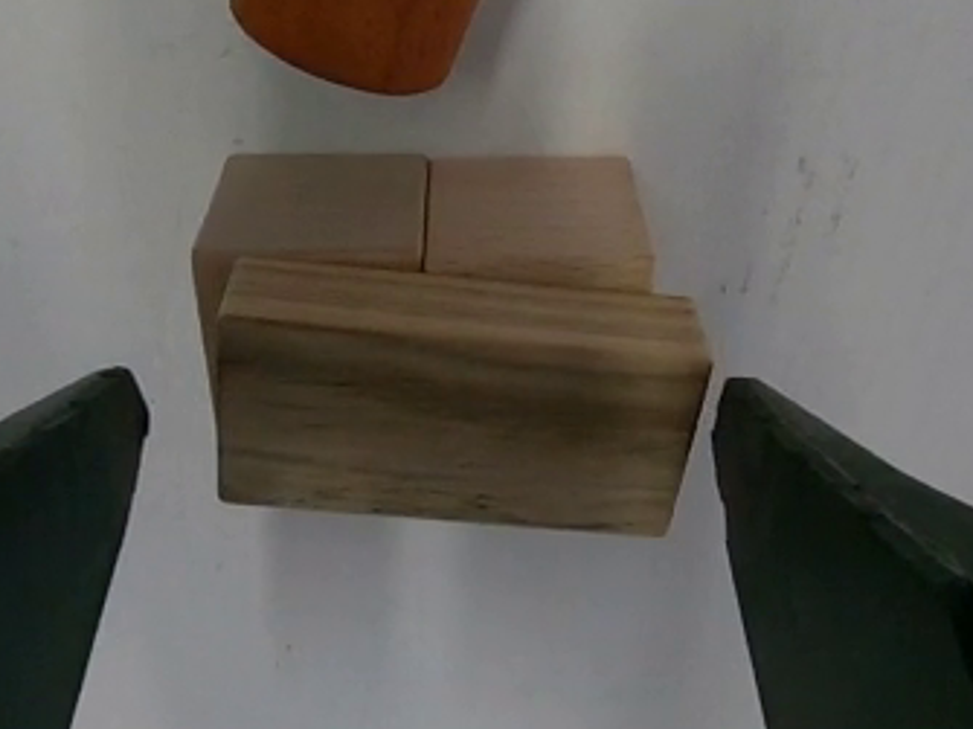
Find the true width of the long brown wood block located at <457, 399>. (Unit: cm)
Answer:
3.1
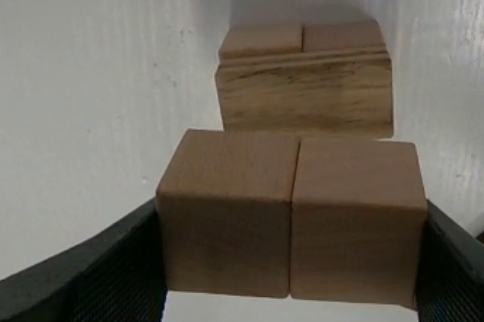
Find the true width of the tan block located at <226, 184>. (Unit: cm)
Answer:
2.9
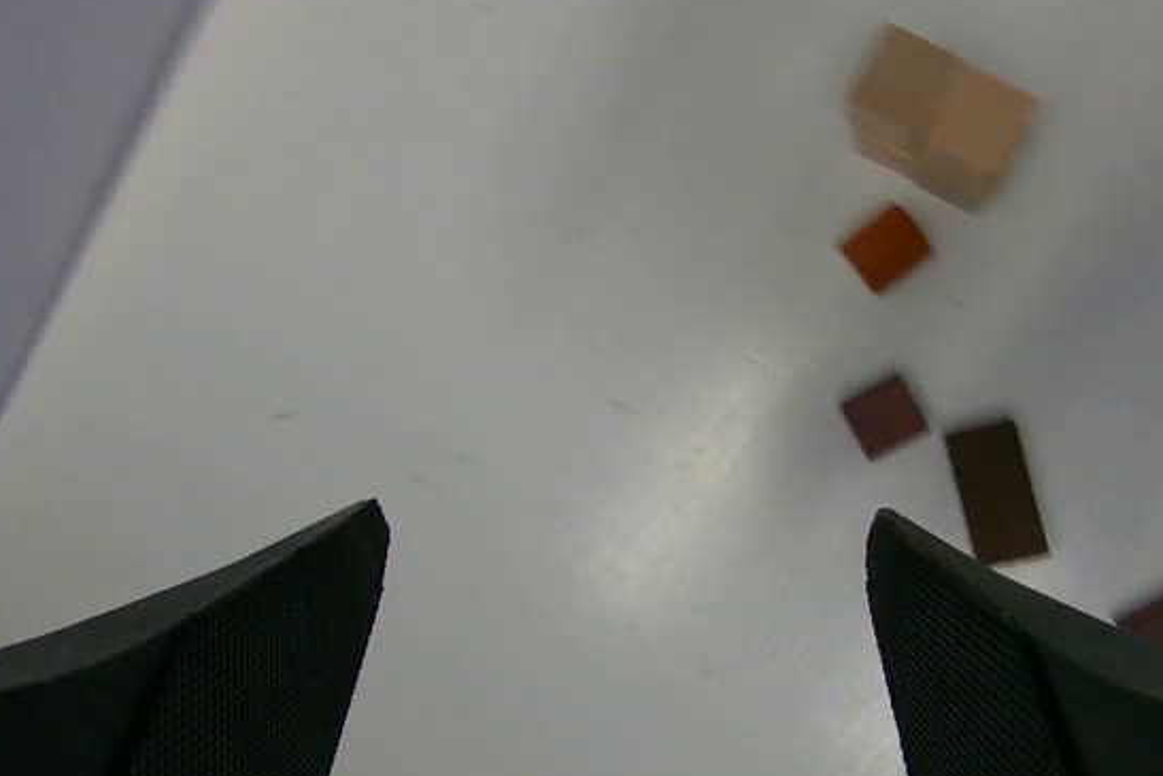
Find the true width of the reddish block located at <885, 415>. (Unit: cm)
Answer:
2.9
